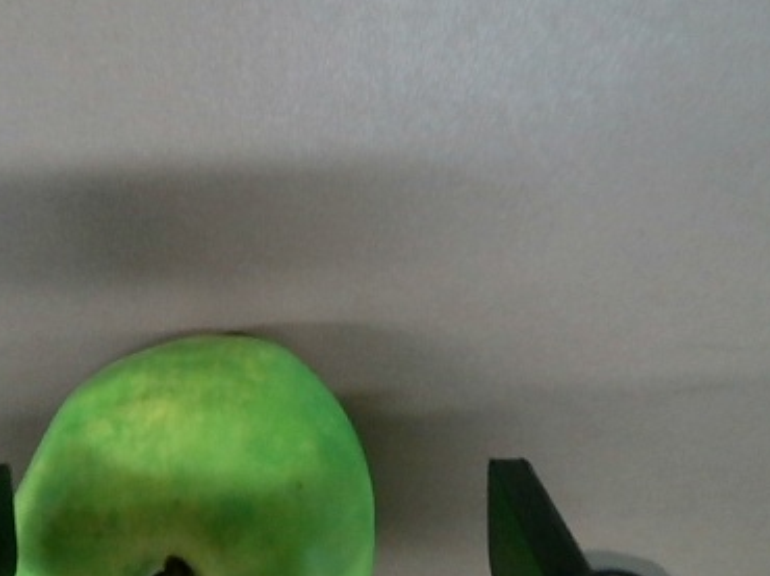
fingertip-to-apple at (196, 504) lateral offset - Left by 0.9 cm
